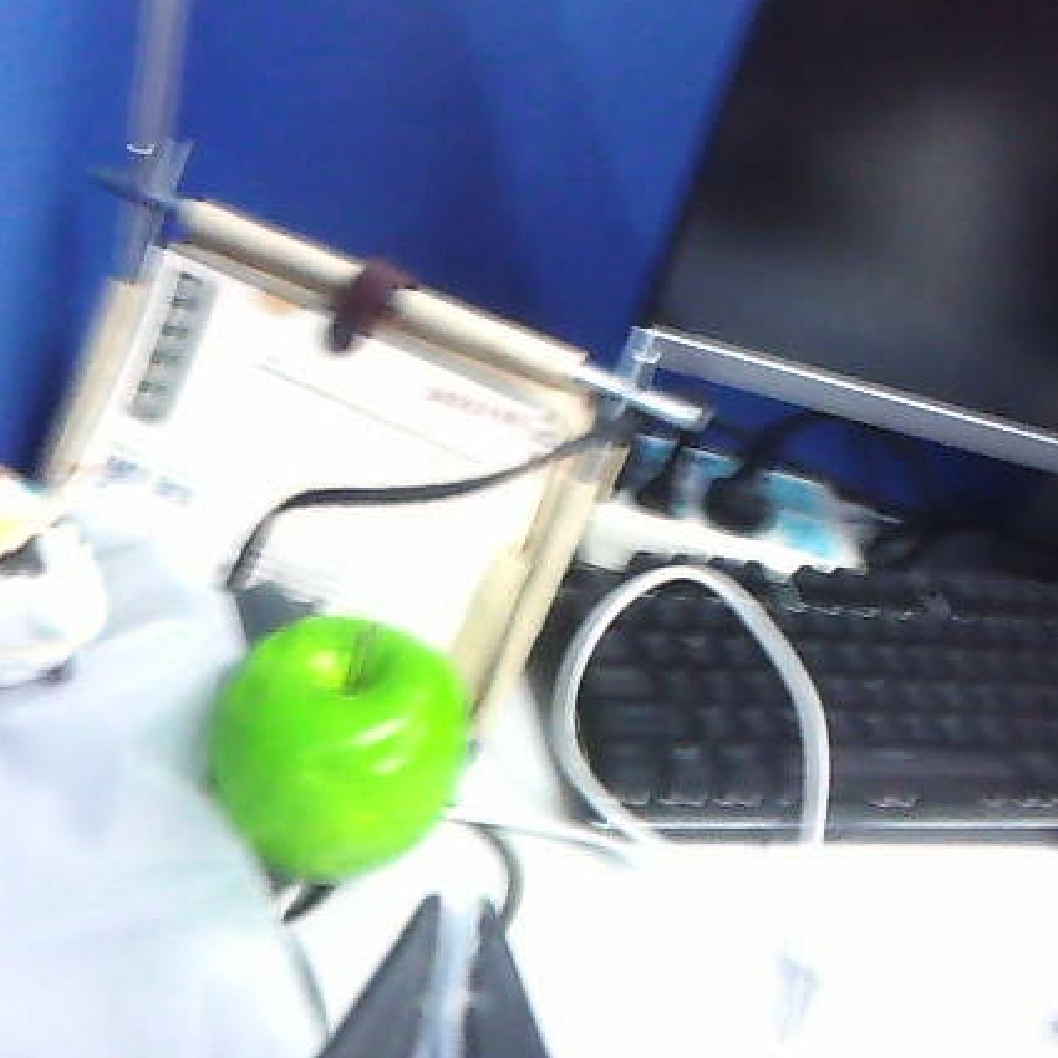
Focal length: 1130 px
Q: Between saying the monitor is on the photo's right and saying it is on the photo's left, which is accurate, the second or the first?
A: The first
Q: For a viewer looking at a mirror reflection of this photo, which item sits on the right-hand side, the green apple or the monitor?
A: The green apple
